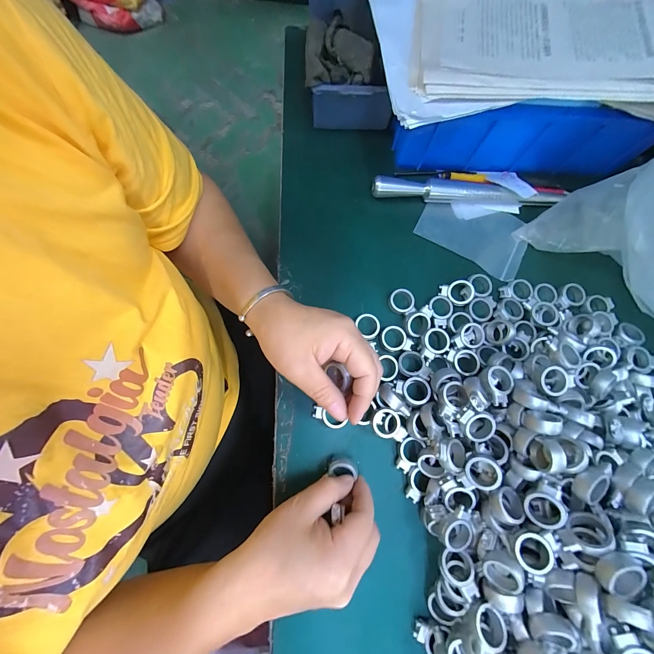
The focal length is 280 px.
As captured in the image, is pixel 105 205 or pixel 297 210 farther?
pixel 297 210

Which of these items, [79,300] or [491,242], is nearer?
[79,300]

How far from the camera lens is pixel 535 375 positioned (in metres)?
0.257

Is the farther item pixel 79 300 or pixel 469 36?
pixel 469 36

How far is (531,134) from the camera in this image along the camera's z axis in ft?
0.920

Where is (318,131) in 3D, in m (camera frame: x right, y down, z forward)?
(-0.011, -0.242, 0.352)

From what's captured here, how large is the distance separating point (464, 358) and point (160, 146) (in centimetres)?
31.1

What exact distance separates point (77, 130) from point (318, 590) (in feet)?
0.940

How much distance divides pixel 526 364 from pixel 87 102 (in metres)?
0.352

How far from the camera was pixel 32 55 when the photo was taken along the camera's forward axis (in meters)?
0.111

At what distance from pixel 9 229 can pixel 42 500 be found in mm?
141

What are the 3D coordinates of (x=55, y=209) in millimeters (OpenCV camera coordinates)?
(-121, -53, 127)

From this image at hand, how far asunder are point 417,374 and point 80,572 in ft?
0.894

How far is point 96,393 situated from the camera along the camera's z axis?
0.168m

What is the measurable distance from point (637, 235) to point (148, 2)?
8.237 feet

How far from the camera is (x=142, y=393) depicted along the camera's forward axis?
18.8 cm

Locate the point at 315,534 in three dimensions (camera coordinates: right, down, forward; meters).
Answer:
(-0.008, 0.146, 0.200)

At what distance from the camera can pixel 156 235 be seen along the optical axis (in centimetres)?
22.2

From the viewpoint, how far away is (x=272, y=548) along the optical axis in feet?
0.653

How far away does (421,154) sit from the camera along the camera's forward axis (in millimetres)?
314

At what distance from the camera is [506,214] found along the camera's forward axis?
33.0 centimetres
